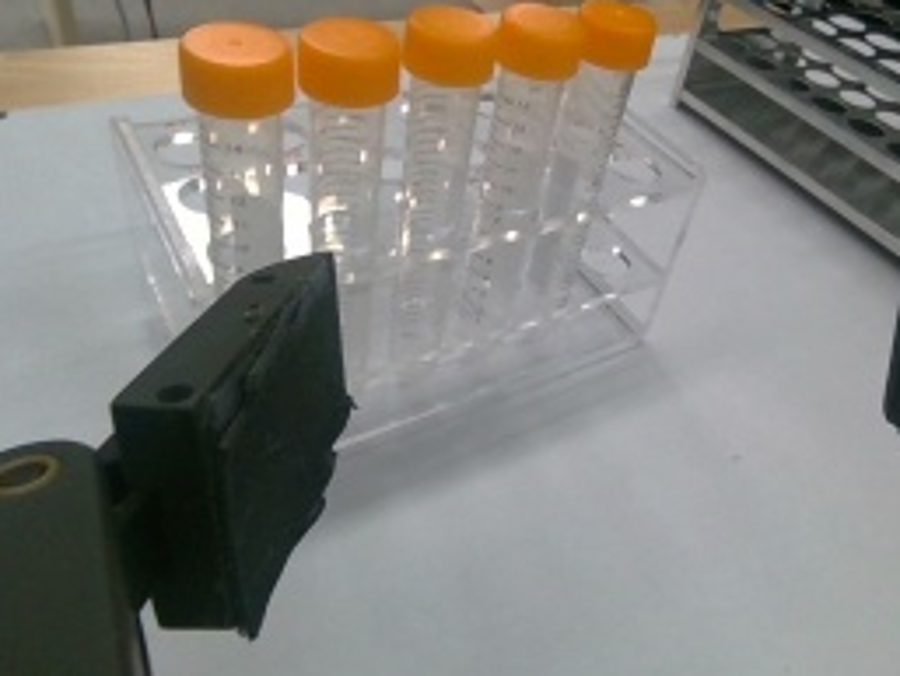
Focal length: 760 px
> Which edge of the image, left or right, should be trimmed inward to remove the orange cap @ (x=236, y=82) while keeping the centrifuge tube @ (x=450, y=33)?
Left
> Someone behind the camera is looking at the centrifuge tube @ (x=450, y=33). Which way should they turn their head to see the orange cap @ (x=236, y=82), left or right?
Left
